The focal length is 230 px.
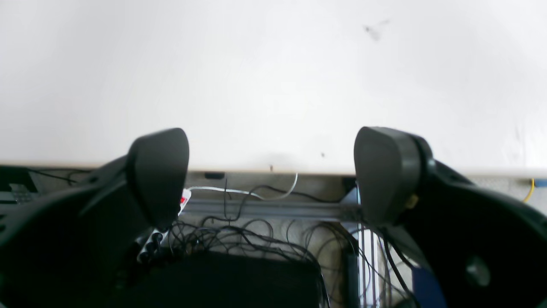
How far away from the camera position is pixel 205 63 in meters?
0.180

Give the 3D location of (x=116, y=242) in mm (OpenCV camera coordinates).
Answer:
(-46, 25, 66)

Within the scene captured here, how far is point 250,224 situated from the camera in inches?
36.64

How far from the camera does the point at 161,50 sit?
0.612 feet

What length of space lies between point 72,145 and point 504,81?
0.329m

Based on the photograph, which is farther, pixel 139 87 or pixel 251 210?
pixel 251 210

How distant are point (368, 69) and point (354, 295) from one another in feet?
2.800

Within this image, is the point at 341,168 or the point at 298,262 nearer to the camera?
the point at 341,168

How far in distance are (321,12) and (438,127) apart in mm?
120

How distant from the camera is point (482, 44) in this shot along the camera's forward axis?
0.549ft

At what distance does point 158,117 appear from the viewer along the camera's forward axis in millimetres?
175

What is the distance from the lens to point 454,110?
0.524 ft

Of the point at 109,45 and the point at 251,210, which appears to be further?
the point at 251,210

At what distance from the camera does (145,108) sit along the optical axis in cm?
17.8

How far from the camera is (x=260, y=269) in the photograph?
76.9 centimetres

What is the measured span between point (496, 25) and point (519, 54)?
2.7cm

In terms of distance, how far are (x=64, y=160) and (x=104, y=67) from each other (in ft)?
0.269

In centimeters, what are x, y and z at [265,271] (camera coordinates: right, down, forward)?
(-4.2, 37.5, 75.4)

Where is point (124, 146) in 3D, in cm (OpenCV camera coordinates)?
(-11.7, -0.8, 17.5)

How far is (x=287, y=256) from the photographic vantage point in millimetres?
879

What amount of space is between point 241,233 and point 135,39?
84.0 cm
